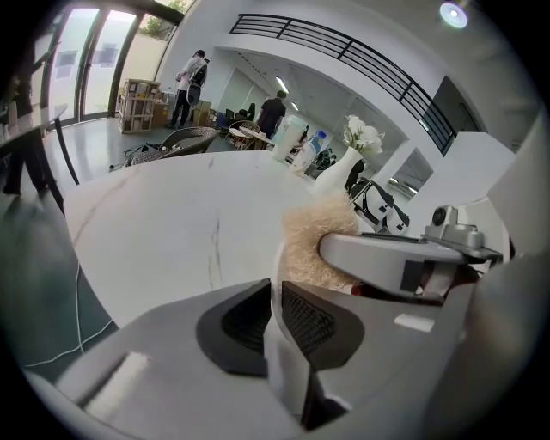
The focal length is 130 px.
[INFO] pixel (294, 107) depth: 4.38 m
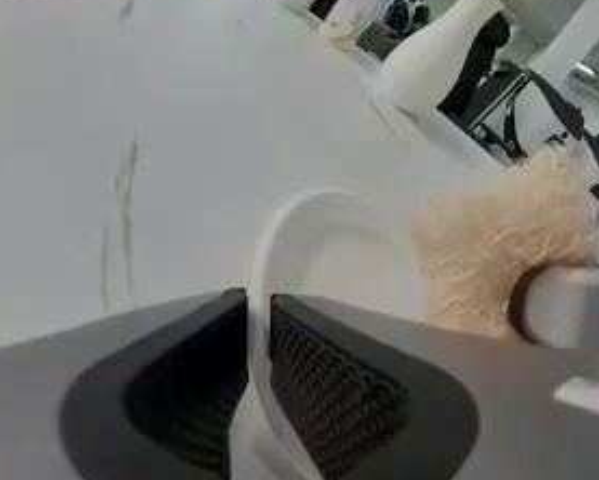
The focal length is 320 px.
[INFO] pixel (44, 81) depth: 0.12 m
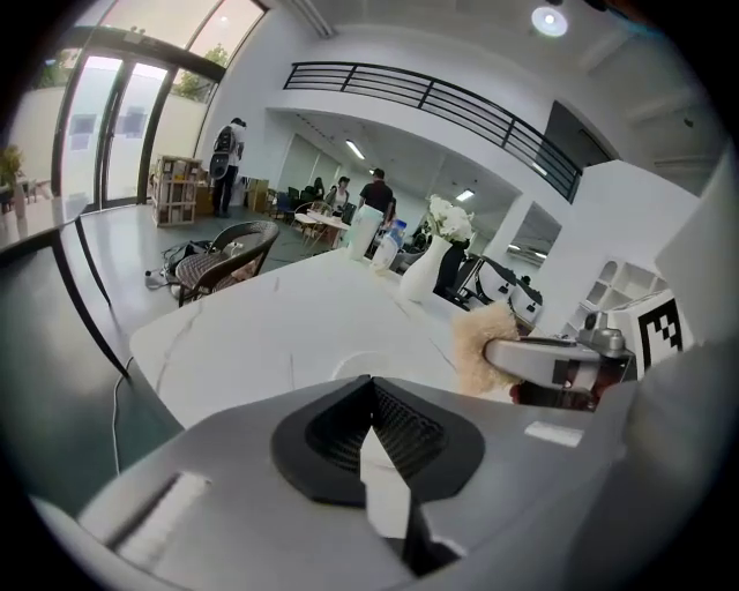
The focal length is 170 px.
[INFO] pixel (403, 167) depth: 4.17 m
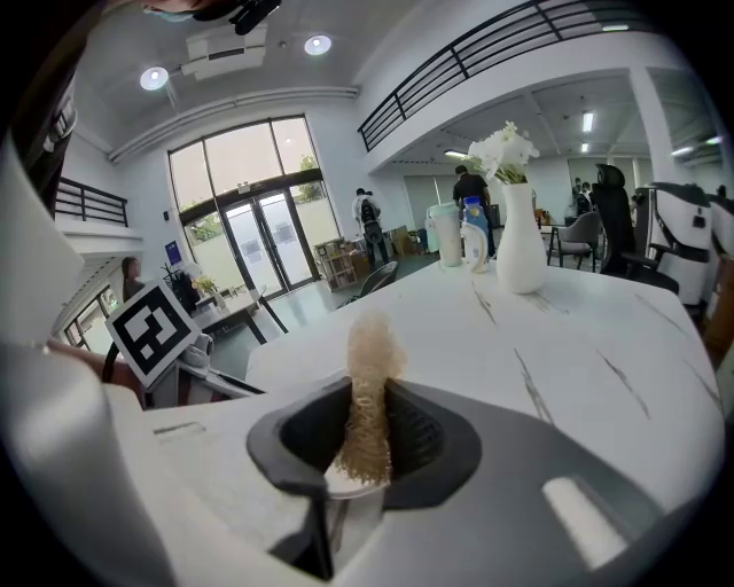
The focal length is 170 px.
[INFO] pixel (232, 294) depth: 2.77 m
